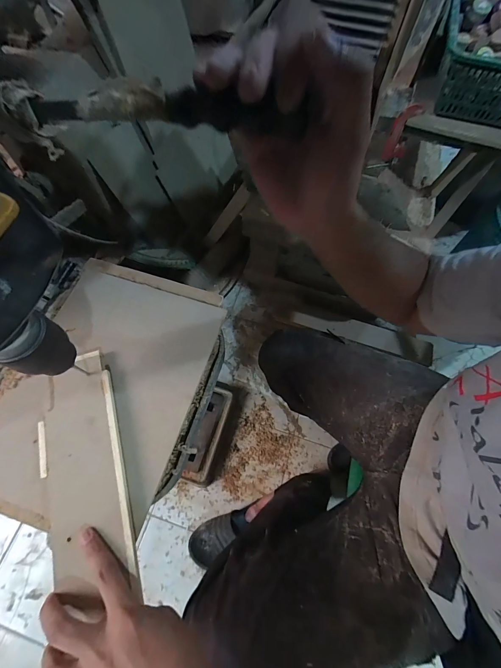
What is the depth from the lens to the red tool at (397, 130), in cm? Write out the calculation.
Edge pixels: (414, 103), (386, 163)
Physical size across the line of sight ≈ 10.1 cm
Size in pixels = sqrt((414 - 386)^2 + (163 - 103)^2) = 66 px
Focal length ≈ 290 px
Depth = focal length * physical size / size in pixels = 290 * 10.1 / 66 = 44.4 cm
